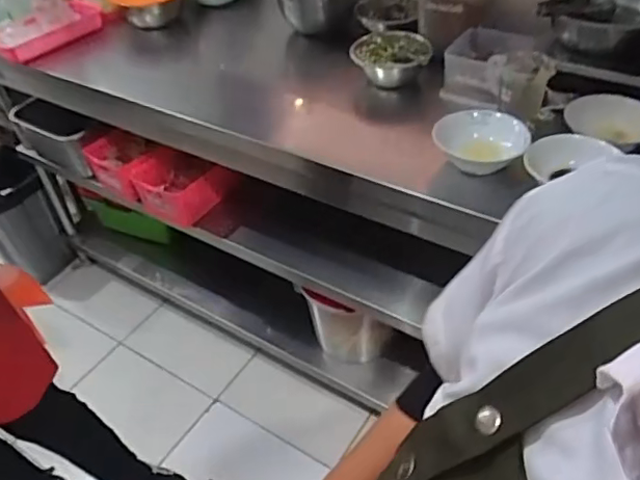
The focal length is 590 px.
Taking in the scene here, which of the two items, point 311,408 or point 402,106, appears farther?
point 311,408

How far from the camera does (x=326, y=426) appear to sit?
1588mm

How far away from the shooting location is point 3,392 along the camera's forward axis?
104.2 centimetres

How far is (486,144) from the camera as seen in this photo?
1007 mm

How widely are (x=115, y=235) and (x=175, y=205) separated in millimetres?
678

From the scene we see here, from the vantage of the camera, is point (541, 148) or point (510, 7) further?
point (510, 7)

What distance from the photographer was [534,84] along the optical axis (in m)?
1.02

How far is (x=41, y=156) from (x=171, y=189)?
1.954 ft

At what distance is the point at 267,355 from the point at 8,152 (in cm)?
121.4

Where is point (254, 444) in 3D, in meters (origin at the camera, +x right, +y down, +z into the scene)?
(-0.172, 0.533, 1.550)

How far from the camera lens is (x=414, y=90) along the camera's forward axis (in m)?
1.21

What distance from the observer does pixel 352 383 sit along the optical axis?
1.55 m

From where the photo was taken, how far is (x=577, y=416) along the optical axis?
24.1 cm

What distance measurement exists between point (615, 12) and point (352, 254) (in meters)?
0.70

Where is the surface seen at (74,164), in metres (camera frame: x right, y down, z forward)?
(-0.689, -0.211, 1.664)

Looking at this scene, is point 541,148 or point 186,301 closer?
point 541,148

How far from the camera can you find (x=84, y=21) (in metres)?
1.48

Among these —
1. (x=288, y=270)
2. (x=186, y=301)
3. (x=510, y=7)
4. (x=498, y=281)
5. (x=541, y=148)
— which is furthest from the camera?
(x=186, y=301)

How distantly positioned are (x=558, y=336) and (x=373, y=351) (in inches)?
49.95

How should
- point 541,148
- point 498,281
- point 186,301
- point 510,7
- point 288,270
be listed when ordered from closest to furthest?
point 498,281, point 541,148, point 510,7, point 288,270, point 186,301

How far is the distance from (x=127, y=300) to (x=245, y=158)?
1.01 m

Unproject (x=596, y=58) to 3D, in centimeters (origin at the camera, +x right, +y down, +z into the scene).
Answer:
(51.6, -33.8, 110.7)

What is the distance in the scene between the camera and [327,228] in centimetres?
141.8
